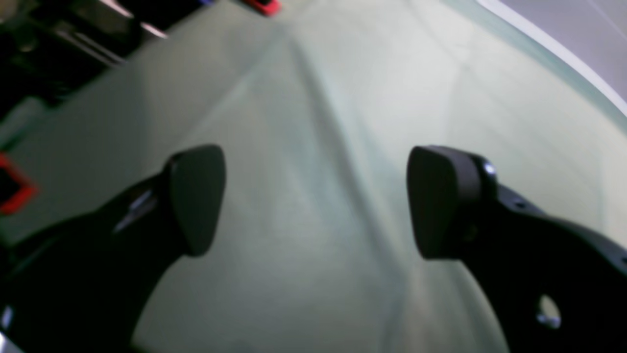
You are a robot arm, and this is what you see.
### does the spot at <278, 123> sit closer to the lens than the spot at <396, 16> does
Yes.

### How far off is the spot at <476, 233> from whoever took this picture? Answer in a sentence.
The range from the camera to the spot at <476, 233> is 2.9 inches.

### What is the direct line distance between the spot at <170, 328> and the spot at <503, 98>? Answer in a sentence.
A string stretched from the spot at <170, 328> to the spot at <503, 98> would measure 20.1 inches.

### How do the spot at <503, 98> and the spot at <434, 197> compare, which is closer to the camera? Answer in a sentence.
Measured from the camera, the closer of the spot at <503, 98> and the spot at <434, 197> is the spot at <434, 197>.

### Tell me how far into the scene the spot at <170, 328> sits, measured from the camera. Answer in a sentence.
From where the picture was taken, the spot at <170, 328> is about 7.6 inches away.

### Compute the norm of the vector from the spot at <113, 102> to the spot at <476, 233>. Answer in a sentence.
The distance of the spot at <113, 102> from the spot at <476, 233> is about 12.6 inches.

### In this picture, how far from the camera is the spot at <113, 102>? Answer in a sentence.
The camera sees the spot at <113, 102> at a depth of 10.2 inches.

